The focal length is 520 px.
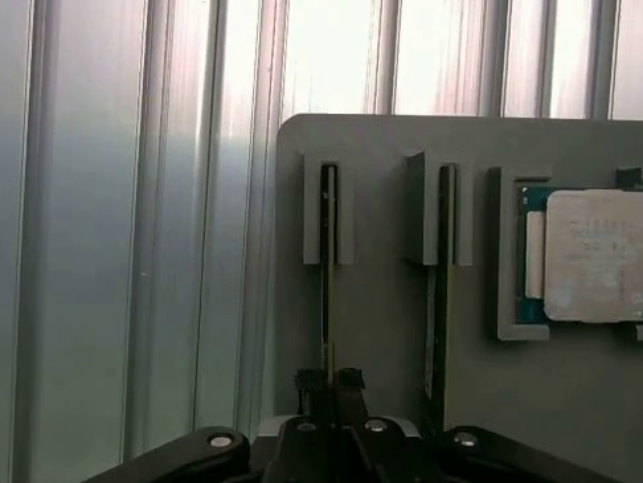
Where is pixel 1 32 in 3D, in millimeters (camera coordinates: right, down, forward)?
(-112, -73, 175)

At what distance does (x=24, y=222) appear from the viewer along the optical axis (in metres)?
0.178

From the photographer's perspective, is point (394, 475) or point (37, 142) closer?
point (394, 475)

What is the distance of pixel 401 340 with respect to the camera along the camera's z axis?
0.591 ft

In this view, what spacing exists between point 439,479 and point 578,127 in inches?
5.64

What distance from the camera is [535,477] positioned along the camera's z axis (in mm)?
90

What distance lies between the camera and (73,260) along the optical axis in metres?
0.180

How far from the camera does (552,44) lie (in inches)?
7.36

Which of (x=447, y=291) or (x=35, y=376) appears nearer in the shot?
(x=447, y=291)

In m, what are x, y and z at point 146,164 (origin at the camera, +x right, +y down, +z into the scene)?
(-0.062, -0.027, 0.180)

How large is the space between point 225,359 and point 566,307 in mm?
116

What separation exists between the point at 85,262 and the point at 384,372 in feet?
0.363

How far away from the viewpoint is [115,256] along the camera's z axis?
7.11 inches

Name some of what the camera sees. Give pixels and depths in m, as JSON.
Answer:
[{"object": "ram", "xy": [330, 274], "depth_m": 0.157}, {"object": "grey holder", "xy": [386, 167], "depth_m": 0.178}, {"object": "processor chip", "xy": [598, 254], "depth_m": 0.171}, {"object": "tabletop", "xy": [84, 167], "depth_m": 0.179}]

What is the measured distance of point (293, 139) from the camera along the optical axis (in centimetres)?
17.7

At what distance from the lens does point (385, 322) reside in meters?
0.180

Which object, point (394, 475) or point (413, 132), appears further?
point (413, 132)

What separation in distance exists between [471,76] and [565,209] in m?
0.057
